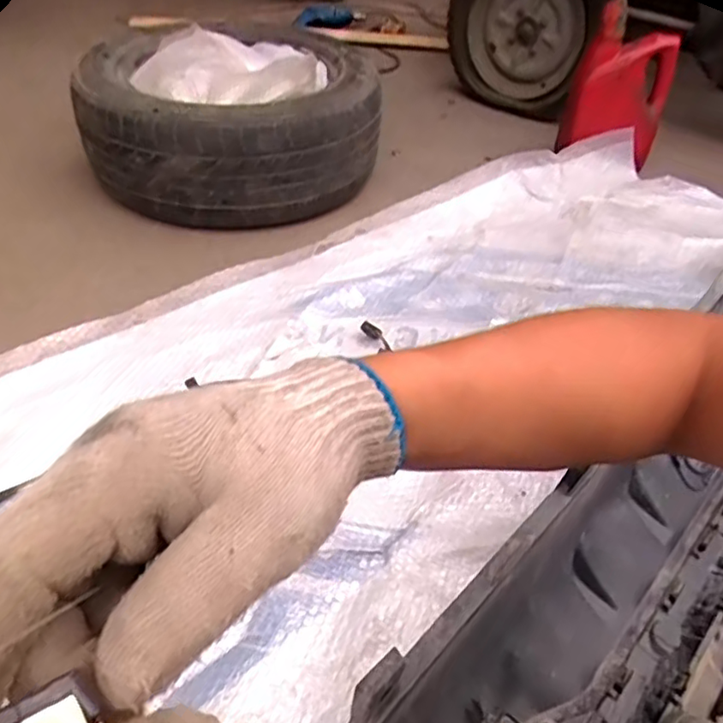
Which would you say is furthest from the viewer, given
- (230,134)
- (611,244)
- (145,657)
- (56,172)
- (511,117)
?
(511,117)

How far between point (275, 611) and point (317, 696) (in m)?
0.09

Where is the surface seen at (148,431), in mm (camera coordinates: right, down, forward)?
(-58, 19, 165)

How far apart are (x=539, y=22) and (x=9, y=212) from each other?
1.36 meters

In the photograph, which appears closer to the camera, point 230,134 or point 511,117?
point 230,134

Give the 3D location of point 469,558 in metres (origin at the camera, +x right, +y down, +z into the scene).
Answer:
(0.119, 0.219, 0.667)

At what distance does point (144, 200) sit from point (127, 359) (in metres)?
0.38

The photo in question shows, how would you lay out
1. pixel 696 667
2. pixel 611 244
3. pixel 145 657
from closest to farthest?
pixel 145 657 < pixel 696 667 < pixel 611 244

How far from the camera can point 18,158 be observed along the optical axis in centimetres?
138.0

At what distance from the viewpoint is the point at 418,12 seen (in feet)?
7.02

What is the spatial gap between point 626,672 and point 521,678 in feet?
0.35

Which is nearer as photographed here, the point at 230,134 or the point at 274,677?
the point at 274,677

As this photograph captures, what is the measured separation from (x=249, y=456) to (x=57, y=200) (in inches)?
49.03

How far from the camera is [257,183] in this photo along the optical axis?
108.8 cm

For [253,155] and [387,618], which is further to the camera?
[253,155]

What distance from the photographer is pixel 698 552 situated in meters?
0.67

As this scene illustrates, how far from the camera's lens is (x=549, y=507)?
47.0 centimetres

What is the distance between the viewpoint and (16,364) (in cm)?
85.3

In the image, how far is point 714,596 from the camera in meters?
0.63

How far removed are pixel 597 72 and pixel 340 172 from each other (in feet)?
2.45

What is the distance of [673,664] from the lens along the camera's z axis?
1.913 ft

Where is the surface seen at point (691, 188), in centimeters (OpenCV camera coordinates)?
(73.5, -38.4, 134.1)

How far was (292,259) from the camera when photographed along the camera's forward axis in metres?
1.09
